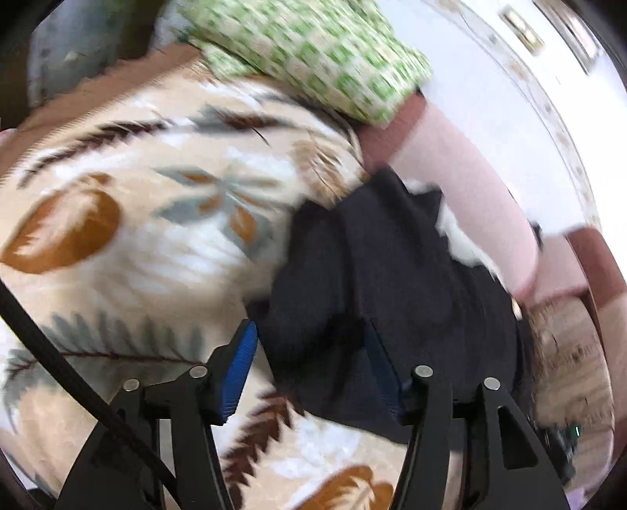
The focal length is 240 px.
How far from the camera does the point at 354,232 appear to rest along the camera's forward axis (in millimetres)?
194

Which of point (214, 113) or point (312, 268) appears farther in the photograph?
point (214, 113)

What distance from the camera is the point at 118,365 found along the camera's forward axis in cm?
11.9

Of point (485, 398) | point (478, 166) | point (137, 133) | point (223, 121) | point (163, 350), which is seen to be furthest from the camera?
point (478, 166)

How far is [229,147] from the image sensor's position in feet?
0.955

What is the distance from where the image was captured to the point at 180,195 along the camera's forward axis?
0.694ft

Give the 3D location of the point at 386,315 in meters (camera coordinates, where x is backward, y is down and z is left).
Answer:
(-0.171, 0.039, -0.055)

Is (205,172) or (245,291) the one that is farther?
(205,172)

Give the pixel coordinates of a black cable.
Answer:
(56, 356)

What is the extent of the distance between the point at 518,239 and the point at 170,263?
81.9 cm

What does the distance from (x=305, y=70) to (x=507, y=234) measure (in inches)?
25.72

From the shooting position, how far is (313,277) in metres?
0.172

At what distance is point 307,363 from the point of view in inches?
6.07

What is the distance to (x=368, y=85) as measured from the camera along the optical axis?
12.54 inches

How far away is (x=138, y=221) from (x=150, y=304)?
0.079m

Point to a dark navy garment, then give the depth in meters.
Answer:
(392,283), 0.186 meters

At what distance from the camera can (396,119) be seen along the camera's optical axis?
1.425ft

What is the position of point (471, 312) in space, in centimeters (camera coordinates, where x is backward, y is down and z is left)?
(-21.0, 5.3, -16.8)
